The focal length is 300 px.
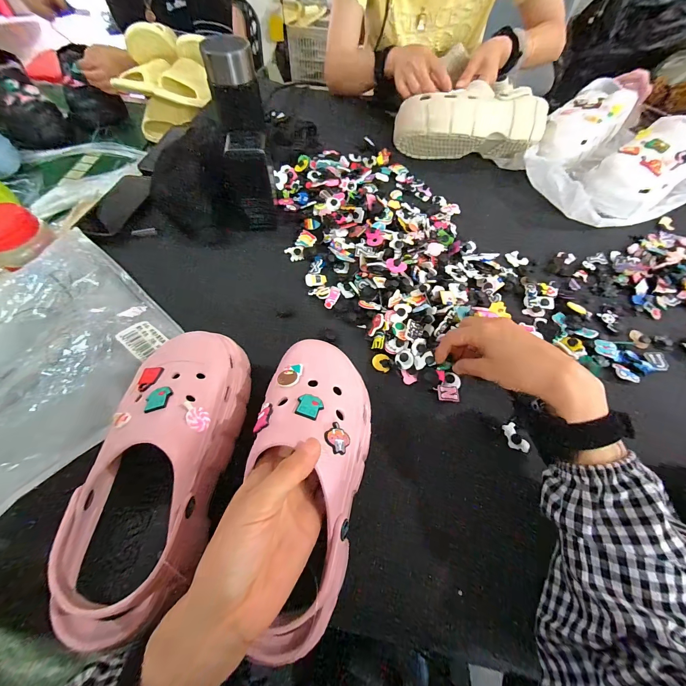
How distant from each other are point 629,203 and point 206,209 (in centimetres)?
70.8

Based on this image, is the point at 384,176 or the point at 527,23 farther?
the point at 527,23

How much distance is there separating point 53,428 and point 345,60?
87.2 cm

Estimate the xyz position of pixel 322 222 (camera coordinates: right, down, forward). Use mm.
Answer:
(-35, -202, 504)

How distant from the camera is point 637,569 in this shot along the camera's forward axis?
22.3 centimetres

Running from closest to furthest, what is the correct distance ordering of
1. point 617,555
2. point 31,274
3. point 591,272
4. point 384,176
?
point 617,555
point 31,274
point 591,272
point 384,176

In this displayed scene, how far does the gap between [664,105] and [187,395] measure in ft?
4.713

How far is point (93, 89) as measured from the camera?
74.4cm

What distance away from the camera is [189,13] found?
810mm

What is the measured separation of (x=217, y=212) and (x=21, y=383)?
0.335 metres

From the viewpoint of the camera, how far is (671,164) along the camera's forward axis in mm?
481

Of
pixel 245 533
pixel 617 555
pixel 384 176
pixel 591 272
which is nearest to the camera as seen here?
pixel 245 533

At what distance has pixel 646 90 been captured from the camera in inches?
32.09

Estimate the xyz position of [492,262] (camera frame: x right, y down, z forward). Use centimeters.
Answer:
(22.9, -12.3, 46.0)

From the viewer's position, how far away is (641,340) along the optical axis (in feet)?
1.364

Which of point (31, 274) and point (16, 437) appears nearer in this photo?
point (16, 437)

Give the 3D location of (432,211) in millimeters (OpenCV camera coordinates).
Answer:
(156, -230, 521)

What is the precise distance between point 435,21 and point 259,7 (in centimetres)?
155.6

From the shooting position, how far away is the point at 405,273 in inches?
17.15

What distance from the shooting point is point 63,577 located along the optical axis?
219 millimetres

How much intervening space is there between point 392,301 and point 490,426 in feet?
0.642

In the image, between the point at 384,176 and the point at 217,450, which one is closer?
the point at 217,450

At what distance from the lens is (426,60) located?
52.3 cm
